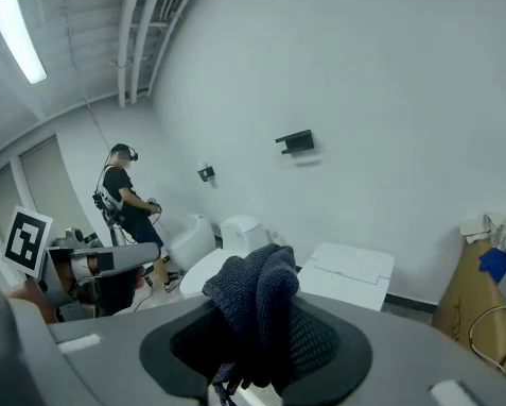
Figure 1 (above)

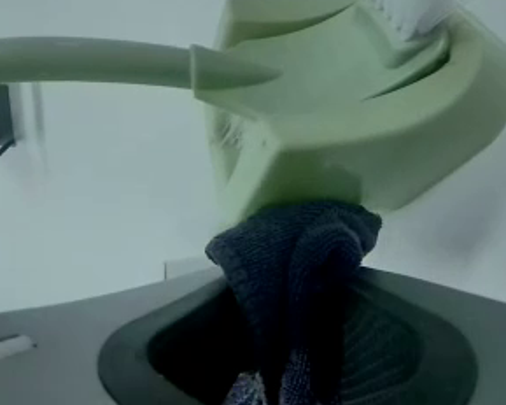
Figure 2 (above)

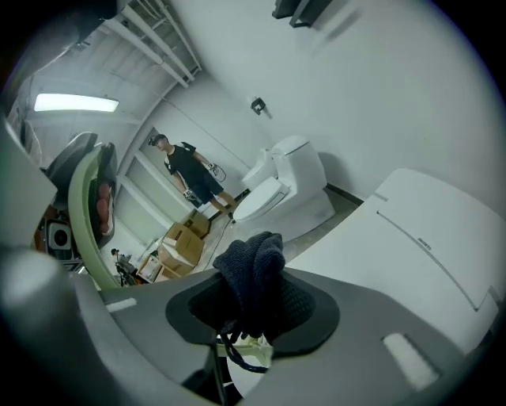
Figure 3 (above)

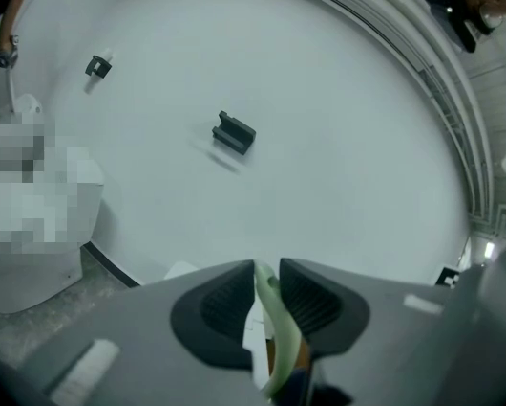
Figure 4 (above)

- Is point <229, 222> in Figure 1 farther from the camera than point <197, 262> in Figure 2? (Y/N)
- Y.
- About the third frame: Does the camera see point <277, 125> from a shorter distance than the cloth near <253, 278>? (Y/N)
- N.
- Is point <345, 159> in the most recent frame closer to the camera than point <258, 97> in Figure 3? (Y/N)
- Y.
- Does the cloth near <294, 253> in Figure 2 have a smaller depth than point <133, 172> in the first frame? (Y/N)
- Y.
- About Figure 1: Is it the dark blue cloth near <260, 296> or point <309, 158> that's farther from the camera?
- Point <309, 158>.
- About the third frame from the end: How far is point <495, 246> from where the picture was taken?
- About 11 centimeters.
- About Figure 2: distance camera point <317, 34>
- About 10 centimeters.
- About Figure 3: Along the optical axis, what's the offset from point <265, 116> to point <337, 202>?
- About -36 centimeters.
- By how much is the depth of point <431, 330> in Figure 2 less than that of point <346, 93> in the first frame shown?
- 51 centimeters.
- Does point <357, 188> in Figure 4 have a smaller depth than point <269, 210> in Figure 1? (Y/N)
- Y.
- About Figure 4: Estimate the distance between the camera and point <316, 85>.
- About 59 centimeters.
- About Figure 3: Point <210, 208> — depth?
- About 279 centimeters.
